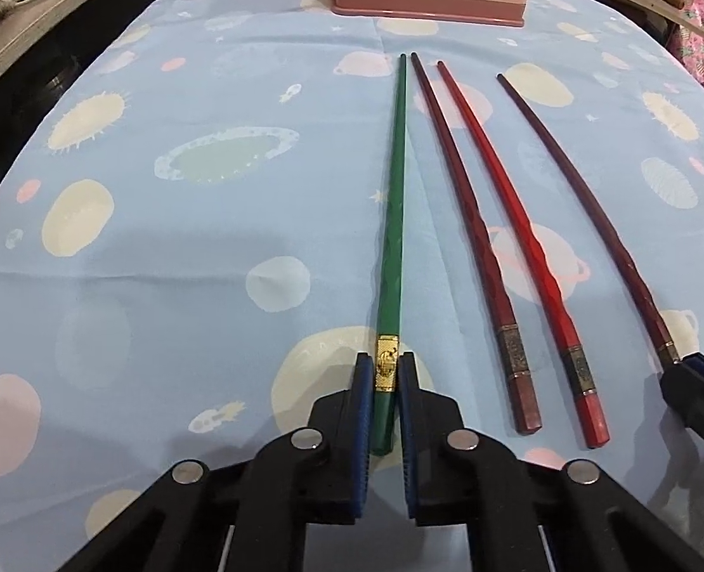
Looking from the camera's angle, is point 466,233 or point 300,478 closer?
point 300,478

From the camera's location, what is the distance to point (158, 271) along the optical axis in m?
0.15

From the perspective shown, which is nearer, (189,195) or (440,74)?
(189,195)

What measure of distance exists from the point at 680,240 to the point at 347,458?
214 millimetres

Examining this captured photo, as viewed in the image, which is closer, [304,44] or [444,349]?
[444,349]

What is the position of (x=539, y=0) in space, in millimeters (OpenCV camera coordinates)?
(229, -357, 349)

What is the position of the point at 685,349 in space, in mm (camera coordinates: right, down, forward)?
(153, 33, 130)

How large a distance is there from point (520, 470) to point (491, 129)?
0.19 meters

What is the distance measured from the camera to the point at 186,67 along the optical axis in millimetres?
229

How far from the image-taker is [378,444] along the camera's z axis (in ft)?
0.38

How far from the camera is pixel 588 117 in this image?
0.21 meters

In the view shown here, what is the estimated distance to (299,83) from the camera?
0.21 metres

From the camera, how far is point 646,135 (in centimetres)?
20.9

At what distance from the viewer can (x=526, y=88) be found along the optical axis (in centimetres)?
22.2

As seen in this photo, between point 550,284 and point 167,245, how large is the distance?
0.16 meters

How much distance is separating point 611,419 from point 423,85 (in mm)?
207

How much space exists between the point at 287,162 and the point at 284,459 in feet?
0.47

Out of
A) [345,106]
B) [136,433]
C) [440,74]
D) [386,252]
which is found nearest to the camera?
[136,433]

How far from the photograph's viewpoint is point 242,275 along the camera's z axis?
148 mm

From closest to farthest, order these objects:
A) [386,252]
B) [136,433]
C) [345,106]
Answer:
[136,433]
[386,252]
[345,106]

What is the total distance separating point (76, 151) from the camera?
0.614 ft

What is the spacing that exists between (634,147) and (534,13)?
0.23 m

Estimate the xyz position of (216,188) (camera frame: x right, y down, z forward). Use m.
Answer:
(-0.064, -0.044, 0.170)
